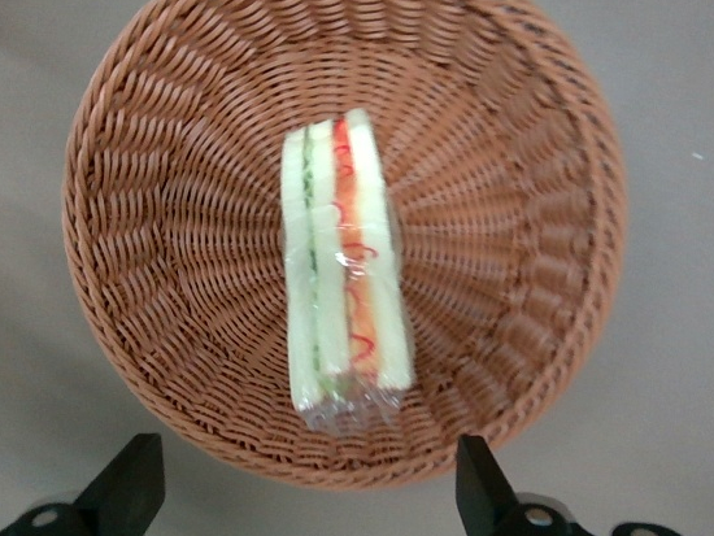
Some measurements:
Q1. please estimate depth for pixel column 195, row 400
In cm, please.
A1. Approx. 30.3 centimetres

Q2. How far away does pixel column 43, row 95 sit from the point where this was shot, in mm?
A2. Approx. 304 millimetres

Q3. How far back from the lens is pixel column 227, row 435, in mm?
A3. Approx. 300 millimetres

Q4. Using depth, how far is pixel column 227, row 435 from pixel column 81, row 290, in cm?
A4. Approx. 11.9 centimetres

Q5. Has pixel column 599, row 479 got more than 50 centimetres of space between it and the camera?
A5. No

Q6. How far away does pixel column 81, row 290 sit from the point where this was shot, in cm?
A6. Approx. 28.0 centimetres

